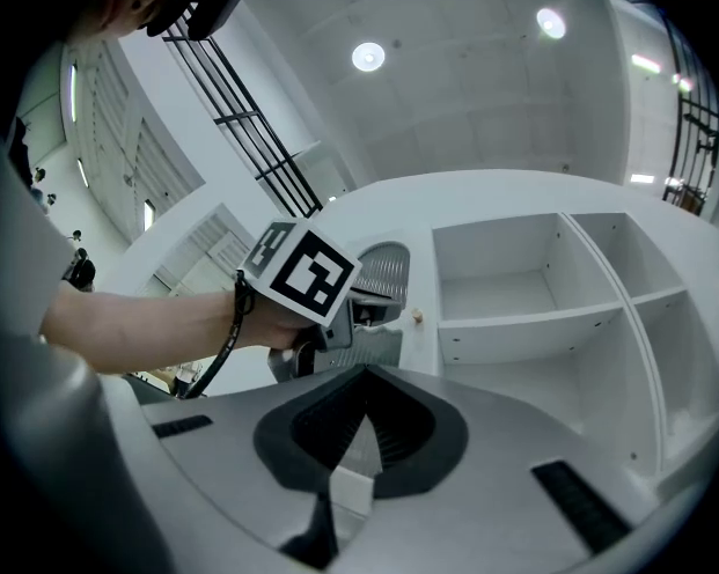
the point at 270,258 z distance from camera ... 0.4ft
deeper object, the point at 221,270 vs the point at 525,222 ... the point at 221,270
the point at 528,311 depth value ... 1.3ft
